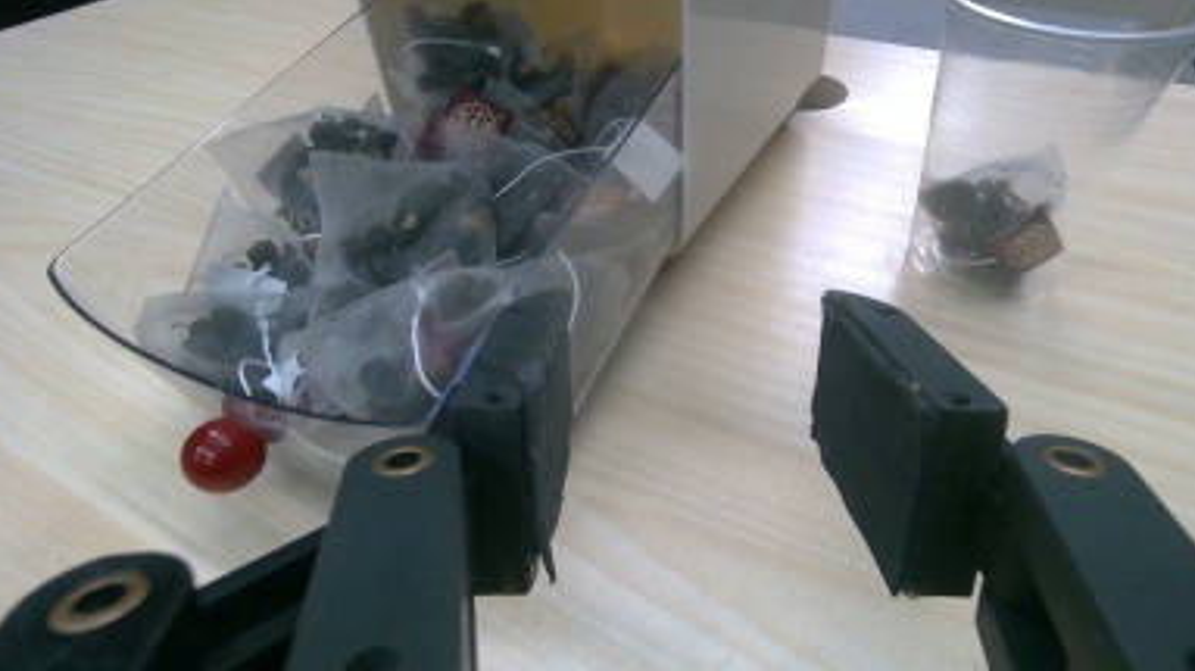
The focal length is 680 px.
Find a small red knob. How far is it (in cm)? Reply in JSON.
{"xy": [223, 454], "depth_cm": 15.2}
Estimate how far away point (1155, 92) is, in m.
0.181
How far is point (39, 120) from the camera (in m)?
0.367
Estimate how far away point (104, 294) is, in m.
0.169
